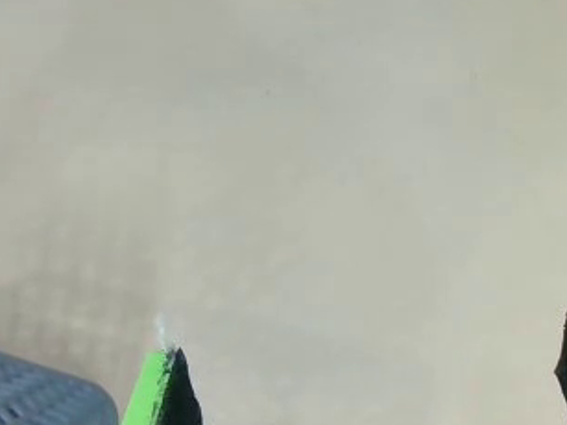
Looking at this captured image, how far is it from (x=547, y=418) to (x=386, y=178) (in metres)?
0.15

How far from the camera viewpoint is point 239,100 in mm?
324

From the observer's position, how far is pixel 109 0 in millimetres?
331

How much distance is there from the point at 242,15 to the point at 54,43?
0.10 m

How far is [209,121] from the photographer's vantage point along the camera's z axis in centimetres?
32.6

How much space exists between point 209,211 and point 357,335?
0.308 ft

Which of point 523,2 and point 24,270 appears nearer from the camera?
point 523,2

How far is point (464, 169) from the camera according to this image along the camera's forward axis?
1.015ft

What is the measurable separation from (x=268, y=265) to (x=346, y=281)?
0.126 ft

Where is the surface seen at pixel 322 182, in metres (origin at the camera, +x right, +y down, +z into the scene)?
(0.019, -0.014, 0.319)

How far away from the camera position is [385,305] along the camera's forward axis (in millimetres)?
317

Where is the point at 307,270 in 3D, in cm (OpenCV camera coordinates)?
(1.2, 2.8, 32.2)

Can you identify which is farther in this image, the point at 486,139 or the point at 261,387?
the point at 261,387

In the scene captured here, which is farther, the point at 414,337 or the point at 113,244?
the point at 113,244

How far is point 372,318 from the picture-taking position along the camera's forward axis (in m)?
0.32

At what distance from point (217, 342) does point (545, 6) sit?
233 millimetres

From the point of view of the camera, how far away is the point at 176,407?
124 millimetres

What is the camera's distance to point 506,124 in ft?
1.00

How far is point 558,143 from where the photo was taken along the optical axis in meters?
0.30

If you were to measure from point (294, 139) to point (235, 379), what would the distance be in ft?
0.40

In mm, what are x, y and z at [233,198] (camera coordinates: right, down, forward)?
(-24, -7, 326)
